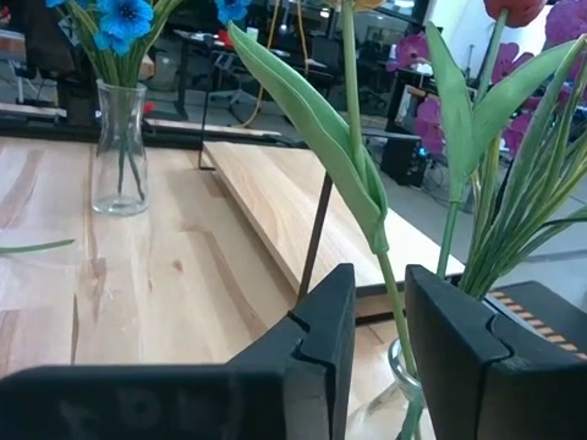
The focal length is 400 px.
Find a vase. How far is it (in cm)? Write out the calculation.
Position in the image: (121, 154)
Endpoints: (119, 87), (119, 215)
Span in the image = 215 − 87 = 128 px
Real span ≈ 13.8 cm
Depth = focal length × real span / span in the image = 400 × 13.8 / 128 = 43.1 cm
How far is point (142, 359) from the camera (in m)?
0.276
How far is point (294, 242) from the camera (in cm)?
39.4
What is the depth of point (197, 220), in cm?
48.1
